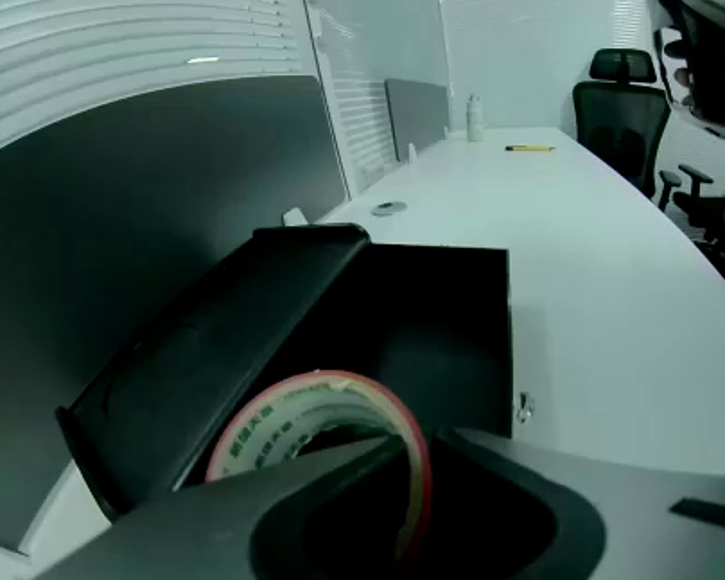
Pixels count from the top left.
> Which one is less deep in the scene, the spot at (320, 175) or the spot at (223, 394)?
The spot at (223, 394).
> which one is more distant the spot at (207, 449) or the spot at (546, 185)
The spot at (546, 185).
> Could you estimate how far the spot at (228, 228) is from the camera? No need to be exact. Say it as you would aloud.
Three hundred fifteen millimetres.
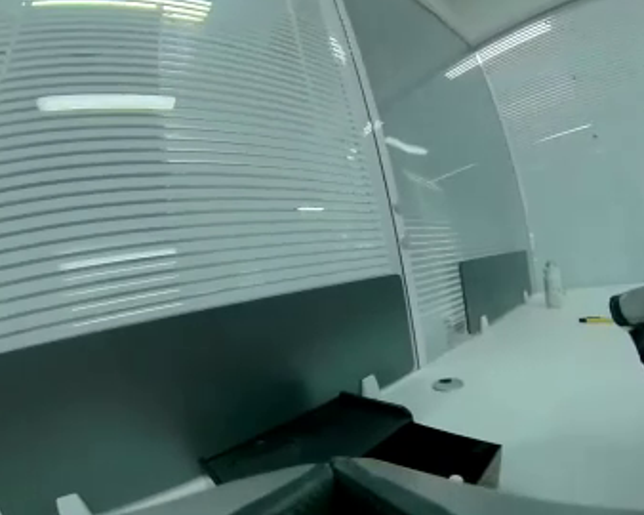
> Which one is less deep in the scene, the spot at (462, 178) or the spot at (220, 372)?
The spot at (220, 372).
> which one is more distant the spot at (429, 353) or the spot at (406, 65)
The spot at (406, 65).
> Could you estimate how far the spot at (429, 113) is from the camera? No need to be exact. Say it as you would aloud.
Nine hundred forty-two millimetres.
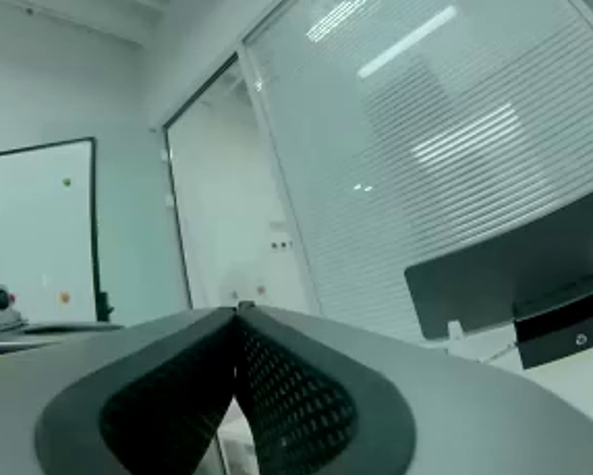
> Which one is less deep in the scene, the spot at (27, 32) or the spot at (345, 266)?
The spot at (345, 266).
> which one is more distant the spot at (189, 216) or the spot at (409, 204)
The spot at (189, 216).
> Could you estimate how far the spot at (390, 293) is from the camera? No need to be exact. Say it as you would aloud.
One thousand sixty millimetres.
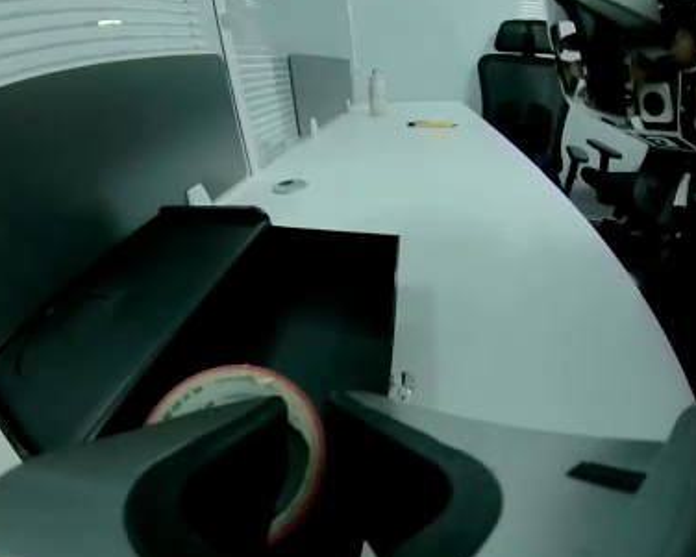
> Which one is less deep in the scene, the spot at (76, 350) or the spot at (171, 12)?
The spot at (76, 350).
> which one is more distant the spot at (130, 145) or the spot at (300, 387)
The spot at (130, 145).
> Could you estimate how far the spot at (65, 154) is from the camera? No need to be exact. Say it as you would aloud.
One hundred sixty-nine millimetres.
